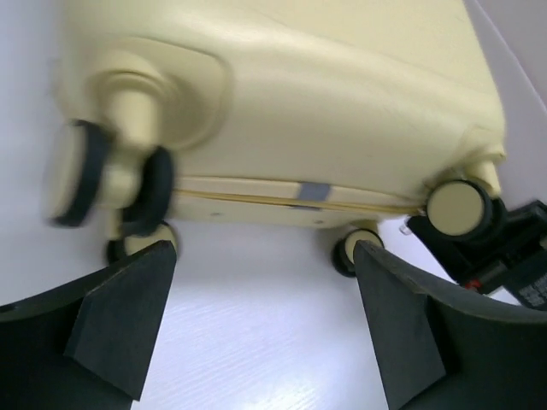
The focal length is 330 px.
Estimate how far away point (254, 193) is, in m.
0.28
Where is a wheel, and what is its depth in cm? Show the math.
Pixel: (460, 207)
Opposite edges: (459, 180), (459, 241)
Size in the image = 241 - 180 = 61 px
Real size: about 5.4 cm
Depth = focal length * real size / size in the image = 330 * 5.4 / 61 = 29.2 cm
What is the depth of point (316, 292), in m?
0.39
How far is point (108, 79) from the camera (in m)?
0.17
